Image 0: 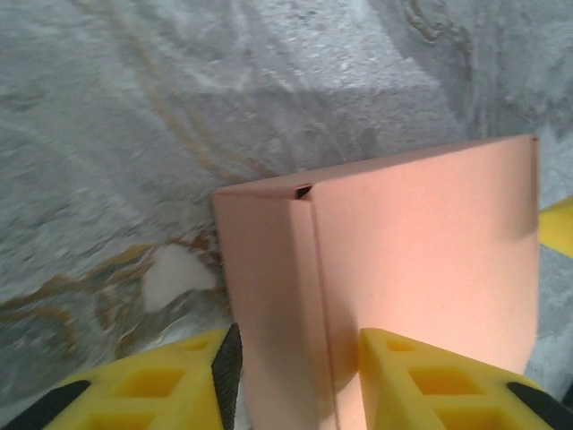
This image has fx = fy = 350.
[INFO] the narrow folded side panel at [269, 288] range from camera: 9.0 cm
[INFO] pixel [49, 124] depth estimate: 8.1 cm
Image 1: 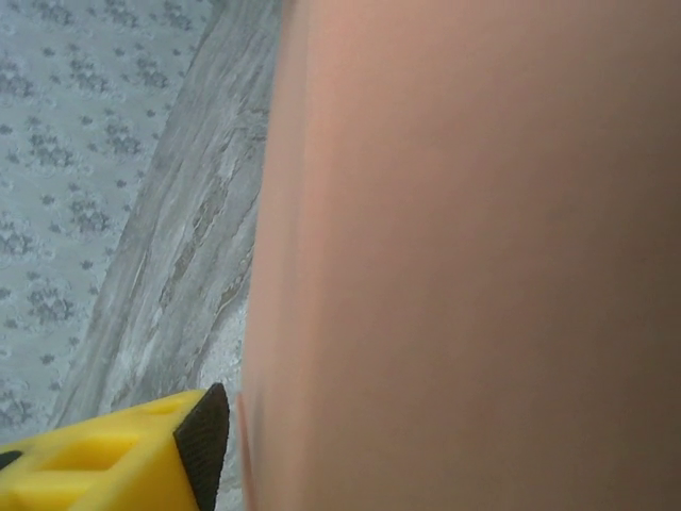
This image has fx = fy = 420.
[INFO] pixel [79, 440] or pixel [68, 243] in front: Pixel [79, 440]
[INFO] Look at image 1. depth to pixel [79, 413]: 38.0 cm
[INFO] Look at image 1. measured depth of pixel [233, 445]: 21.4 cm
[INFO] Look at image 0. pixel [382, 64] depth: 15.5 cm
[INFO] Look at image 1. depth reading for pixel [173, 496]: 6.9 cm
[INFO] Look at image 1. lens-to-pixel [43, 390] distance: 46.4 cm
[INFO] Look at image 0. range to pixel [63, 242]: 8.4 cm
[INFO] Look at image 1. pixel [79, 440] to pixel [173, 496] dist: 1.8 cm
